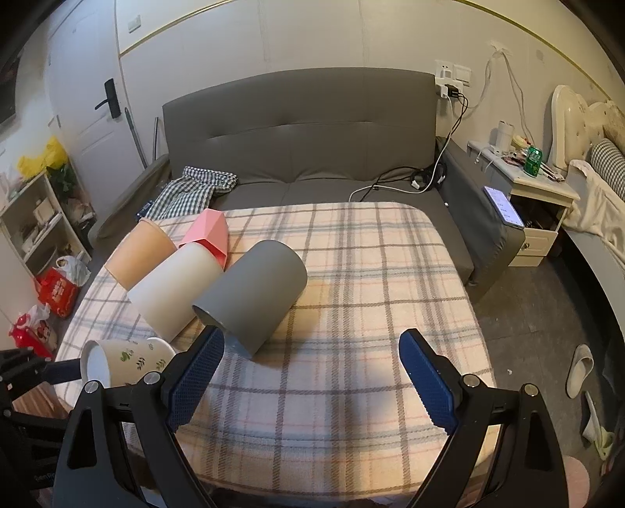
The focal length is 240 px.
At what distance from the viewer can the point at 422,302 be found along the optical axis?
24.2 centimetres

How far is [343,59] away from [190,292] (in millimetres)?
967

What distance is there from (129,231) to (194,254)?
805mm

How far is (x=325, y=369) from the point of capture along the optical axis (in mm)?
200

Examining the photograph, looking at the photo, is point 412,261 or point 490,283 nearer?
point 412,261

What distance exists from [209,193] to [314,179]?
0.40 meters

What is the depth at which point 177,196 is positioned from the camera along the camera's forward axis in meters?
0.80

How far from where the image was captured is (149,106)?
803 mm

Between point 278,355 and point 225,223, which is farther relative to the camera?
point 225,223

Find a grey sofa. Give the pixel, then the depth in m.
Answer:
(305, 129), 0.793 m

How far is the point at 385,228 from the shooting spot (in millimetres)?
336

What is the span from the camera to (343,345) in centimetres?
21.7

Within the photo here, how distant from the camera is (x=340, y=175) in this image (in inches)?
34.83

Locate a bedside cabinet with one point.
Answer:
(531,195)

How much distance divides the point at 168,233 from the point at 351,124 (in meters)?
0.71

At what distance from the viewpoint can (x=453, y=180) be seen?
68.1 cm

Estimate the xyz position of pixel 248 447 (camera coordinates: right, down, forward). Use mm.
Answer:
(-52, 151, 150)

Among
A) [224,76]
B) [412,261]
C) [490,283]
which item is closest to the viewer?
[412,261]

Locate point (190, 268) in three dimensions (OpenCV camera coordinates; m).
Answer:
(-0.125, 0.006, 0.223)
